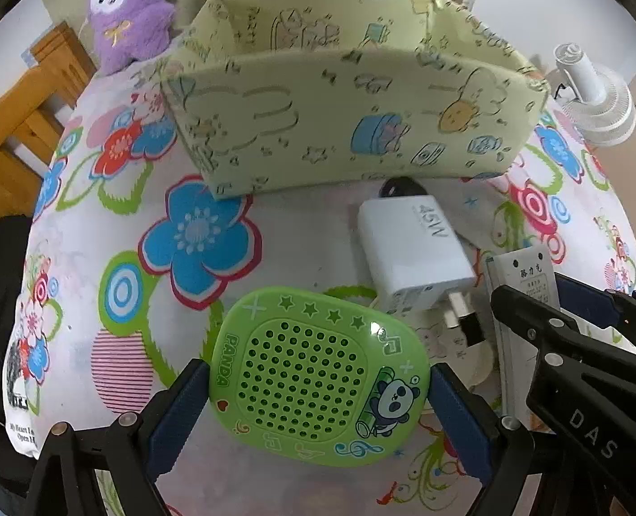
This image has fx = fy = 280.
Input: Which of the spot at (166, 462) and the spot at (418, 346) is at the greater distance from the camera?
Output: The spot at (418, 346) is farther.
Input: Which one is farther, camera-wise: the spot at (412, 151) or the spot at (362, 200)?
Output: I think the spot at (362, 200).
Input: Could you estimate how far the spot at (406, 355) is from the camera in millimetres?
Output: 101 mm or so.
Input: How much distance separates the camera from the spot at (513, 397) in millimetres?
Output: 114 mm.
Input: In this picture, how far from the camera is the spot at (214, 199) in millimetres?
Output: It's roughly 168 mm from the lens.
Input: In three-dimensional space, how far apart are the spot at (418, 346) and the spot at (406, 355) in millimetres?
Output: It comes to 6 mm.
